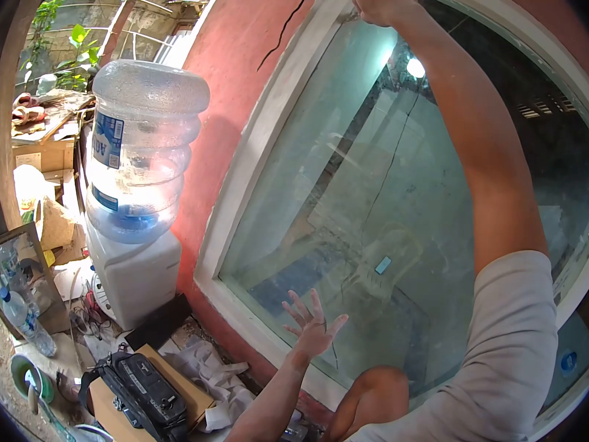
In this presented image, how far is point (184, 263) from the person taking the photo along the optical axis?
704 millimetres

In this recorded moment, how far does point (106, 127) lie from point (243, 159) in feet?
1.039

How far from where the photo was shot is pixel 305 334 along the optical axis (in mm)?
486

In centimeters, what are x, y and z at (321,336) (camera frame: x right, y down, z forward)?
(6.0, 25.7, 45.6)

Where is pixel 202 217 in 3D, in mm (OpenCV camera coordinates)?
(-257, -8, 596)

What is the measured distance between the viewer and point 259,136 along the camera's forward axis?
1.535 ft

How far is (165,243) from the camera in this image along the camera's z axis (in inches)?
21.04

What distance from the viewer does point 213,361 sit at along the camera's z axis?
0.577 m

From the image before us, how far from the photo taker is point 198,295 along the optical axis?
2.285 feet

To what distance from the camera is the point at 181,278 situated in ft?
2.445

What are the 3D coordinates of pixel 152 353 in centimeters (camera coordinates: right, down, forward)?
(-39.7, 38.0, 46.6)

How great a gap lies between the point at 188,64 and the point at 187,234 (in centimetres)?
53.9

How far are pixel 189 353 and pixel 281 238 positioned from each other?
4.237 ft

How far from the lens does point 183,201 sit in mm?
645

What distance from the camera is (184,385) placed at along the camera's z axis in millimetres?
433

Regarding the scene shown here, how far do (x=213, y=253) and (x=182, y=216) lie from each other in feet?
0.532

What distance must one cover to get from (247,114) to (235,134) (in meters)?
0.054
